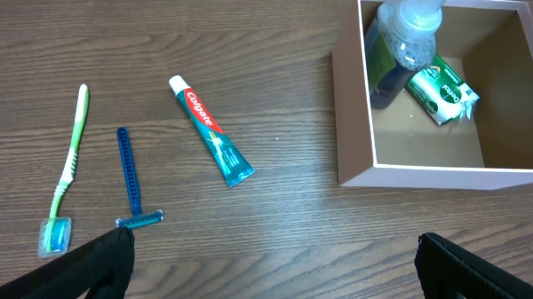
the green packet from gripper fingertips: 32.7 cm
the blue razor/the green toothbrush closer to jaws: The blue razor
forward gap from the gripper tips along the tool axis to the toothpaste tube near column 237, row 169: 19.8 cm
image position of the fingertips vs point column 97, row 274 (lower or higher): Higher
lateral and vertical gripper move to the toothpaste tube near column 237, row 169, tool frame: Left by 4.3 cm; down by 9.6 cm
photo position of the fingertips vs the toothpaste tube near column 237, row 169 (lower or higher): Lower
